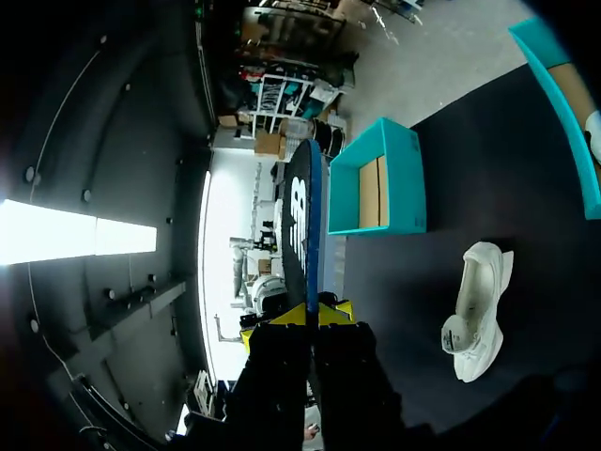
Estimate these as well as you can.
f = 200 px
pixel (185,335) depth from viewpoint ... 3.90 metres
pixel (350,109) depth from viewpoint ... 2.57 metres
pixel (208,318) depth from viewpoint ... 4.19 metres
